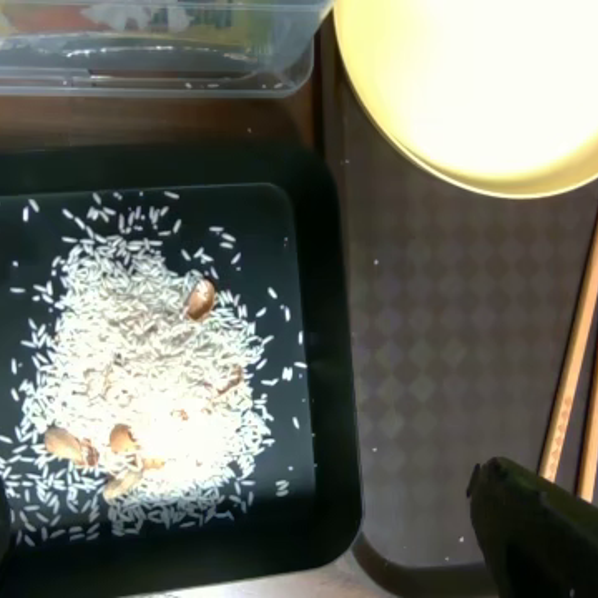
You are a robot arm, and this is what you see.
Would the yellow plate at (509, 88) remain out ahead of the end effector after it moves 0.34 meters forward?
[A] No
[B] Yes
[A]
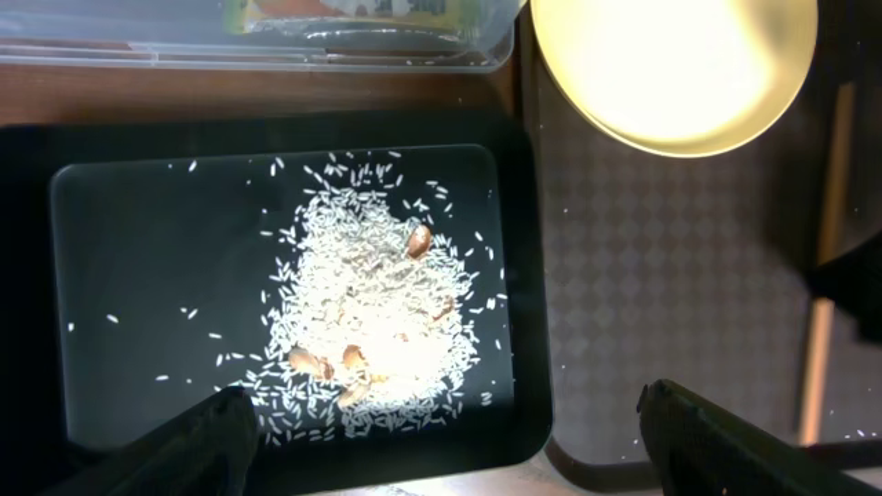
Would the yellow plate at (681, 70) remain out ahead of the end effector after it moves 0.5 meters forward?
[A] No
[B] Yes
[A]
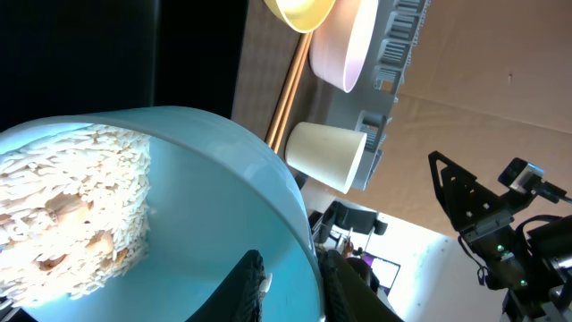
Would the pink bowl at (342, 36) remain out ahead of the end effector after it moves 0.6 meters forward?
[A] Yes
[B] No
[B]
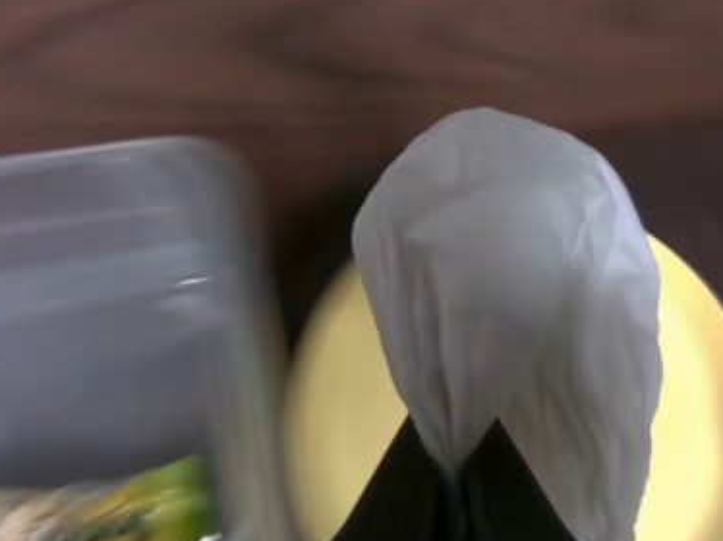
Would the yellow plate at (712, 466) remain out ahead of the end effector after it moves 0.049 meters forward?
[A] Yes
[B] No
[A]
